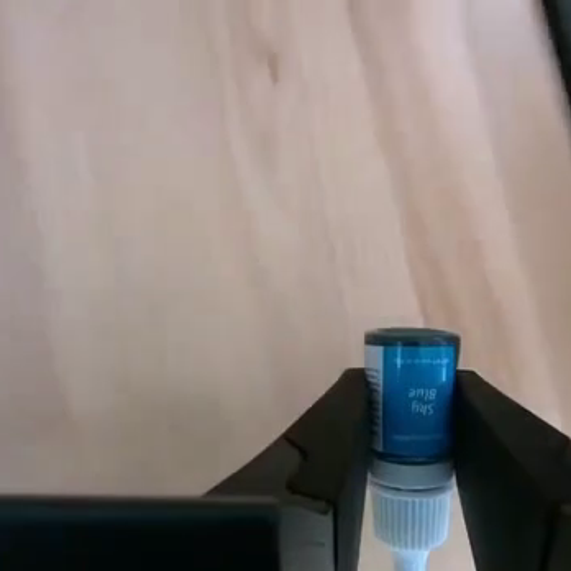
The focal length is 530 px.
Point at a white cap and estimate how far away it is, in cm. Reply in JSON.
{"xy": [411, 489], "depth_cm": 8.9}
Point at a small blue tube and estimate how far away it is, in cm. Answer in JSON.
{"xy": [411, 353], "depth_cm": 9.0}
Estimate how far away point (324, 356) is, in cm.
14.4
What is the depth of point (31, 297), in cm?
11.5
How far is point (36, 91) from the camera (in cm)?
12.3
